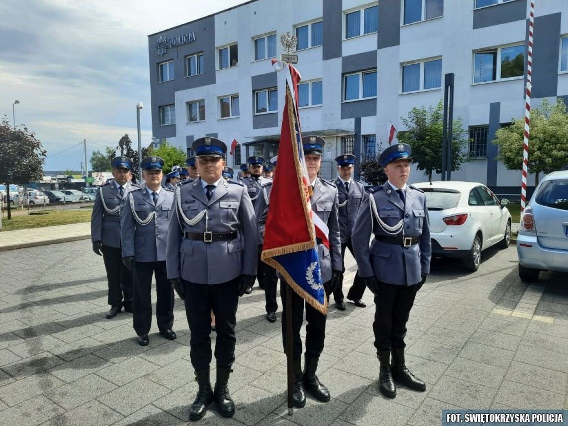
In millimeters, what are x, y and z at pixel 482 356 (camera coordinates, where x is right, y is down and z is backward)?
(1981, 1440, -4102)

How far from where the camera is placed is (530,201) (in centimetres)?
655

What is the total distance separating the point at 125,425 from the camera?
3033 millimetres

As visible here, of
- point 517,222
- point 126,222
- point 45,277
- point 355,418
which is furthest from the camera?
point 517,222

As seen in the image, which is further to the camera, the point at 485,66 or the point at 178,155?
the point at 178,155

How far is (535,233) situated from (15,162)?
60.0 feet

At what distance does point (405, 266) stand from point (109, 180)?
4.59 meters

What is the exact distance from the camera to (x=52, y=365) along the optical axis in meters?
4.06

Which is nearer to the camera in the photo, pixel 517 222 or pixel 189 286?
pixel 189 286

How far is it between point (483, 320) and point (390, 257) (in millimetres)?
2498

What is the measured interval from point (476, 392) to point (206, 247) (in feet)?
8.35

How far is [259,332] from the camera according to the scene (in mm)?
4875

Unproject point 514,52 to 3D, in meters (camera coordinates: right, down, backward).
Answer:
(10.07, -6.99, -17.88)

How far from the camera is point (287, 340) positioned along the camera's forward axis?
3.04m

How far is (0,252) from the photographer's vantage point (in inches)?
419

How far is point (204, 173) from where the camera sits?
11.2ft

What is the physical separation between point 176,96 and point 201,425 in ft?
100

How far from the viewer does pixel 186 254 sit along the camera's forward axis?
3357 mm

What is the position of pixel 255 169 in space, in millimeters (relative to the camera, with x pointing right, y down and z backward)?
(-529, -825, -7711)

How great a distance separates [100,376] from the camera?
150 inches

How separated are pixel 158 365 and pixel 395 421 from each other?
228cm

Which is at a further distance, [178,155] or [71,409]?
[178,155]

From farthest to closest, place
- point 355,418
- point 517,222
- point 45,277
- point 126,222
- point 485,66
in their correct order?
point 485,66 > point 517,222 > point 45,277 > point 126,222 > point 355,418
